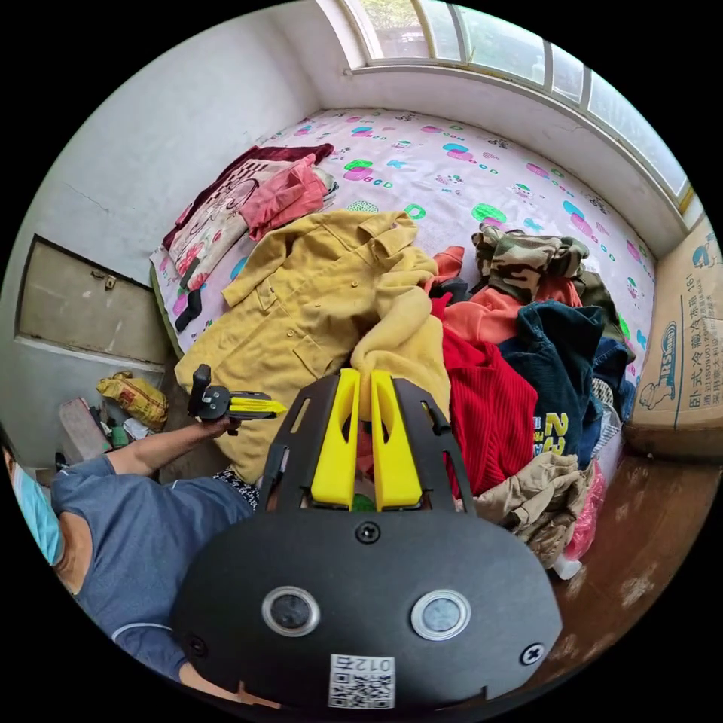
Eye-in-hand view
* **viewer distance to the point at (x=185, y=298):** 37.7 in
* **the point at (x=343, y=198) camera distance:** 32.4 in
* **the point at (x=343, y=198)–the point at (x=421, y=206) distance:** 14.7 in
* **depth to the point at (x=398, y=251):** 24.2 in
* **the point at (x=518, y=440) depth from viewpoint:** 11.4 in
* **distance camera to the point at (x=458, y=238):** 26.5 in
